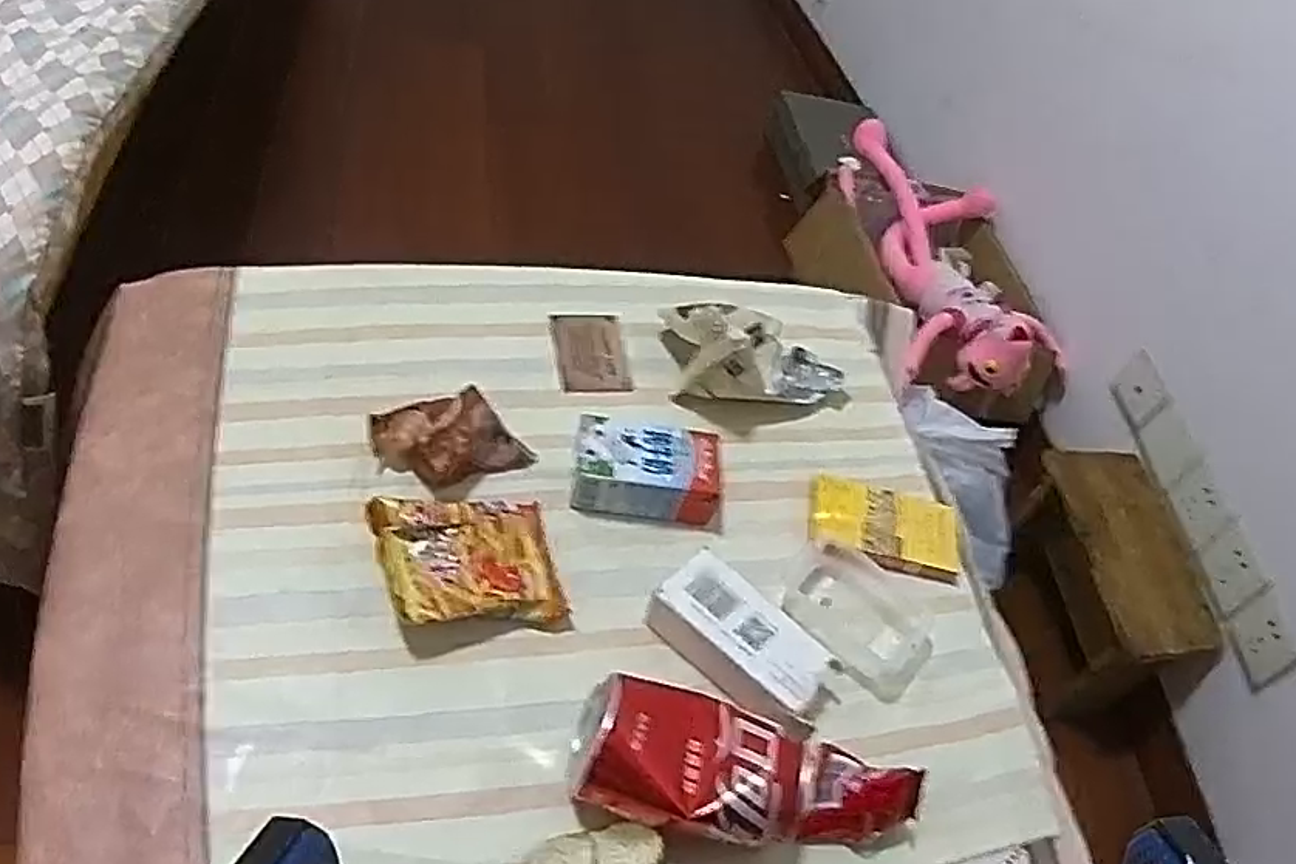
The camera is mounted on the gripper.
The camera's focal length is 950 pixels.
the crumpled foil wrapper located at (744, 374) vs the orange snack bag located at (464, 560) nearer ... The orange snack bag.
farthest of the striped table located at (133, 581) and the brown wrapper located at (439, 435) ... The brown wrapper.
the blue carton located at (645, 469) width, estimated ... 6 cm.
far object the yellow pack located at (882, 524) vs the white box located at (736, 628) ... The yellow pack.
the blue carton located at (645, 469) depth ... 56 cm.
